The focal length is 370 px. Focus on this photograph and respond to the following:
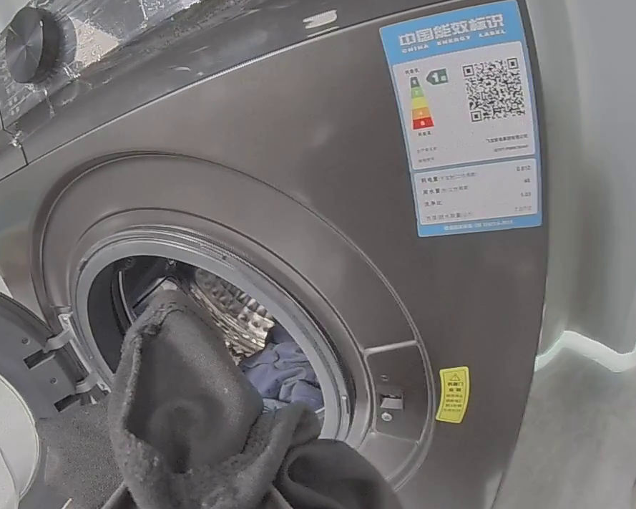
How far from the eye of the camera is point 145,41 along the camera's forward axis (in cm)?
18.6

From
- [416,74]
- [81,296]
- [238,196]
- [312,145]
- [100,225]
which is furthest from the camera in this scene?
[81,296]

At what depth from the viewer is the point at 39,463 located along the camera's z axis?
354 mm

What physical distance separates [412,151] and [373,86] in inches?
1.49

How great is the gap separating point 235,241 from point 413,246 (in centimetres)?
12.1

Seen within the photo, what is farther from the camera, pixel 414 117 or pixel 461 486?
pixel 461 486

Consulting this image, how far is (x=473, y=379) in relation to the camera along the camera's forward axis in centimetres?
25.0

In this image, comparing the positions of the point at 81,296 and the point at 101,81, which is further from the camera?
the point at 81,296

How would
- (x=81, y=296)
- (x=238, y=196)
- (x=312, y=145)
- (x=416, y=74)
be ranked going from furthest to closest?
(x=81, y=296), (x=238, y=196), (x=312, y=145), (x=416, y=74)

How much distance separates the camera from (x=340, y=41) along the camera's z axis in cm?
17.6

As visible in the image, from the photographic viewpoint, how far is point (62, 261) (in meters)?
0.336

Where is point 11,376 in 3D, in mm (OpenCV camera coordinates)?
(-356, 151, 328)

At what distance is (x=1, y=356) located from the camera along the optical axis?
1.041 ft

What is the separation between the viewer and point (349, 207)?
21.9cm

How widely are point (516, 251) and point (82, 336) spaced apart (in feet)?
1.436

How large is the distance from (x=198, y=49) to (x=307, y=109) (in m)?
0.071

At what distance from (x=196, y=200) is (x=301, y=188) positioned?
0.082 meters

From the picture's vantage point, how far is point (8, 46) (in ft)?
0.647

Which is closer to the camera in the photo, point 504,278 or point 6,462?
point 504,278

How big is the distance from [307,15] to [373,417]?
28.8cm

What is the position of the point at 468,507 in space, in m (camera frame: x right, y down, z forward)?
(0.158, 0.231, 0.316)

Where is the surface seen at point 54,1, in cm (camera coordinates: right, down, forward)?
(-17.1, -18.9, 18.8)

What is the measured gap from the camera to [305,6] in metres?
0.169
